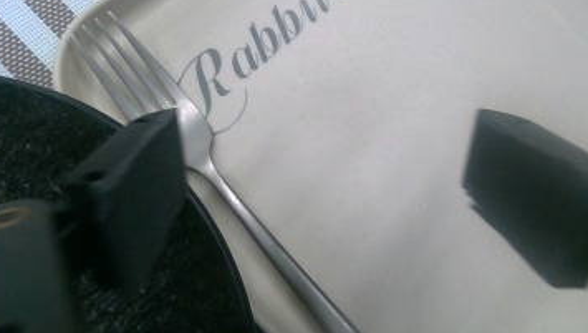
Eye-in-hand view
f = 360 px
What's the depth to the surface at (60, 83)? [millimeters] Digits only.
132
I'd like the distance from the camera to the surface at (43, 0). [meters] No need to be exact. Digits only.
0.15
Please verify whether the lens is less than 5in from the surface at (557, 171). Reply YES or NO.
YES.
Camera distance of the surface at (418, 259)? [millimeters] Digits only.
144
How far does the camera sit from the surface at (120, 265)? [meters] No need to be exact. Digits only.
0.07
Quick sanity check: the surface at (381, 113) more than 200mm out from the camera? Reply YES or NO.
NO.
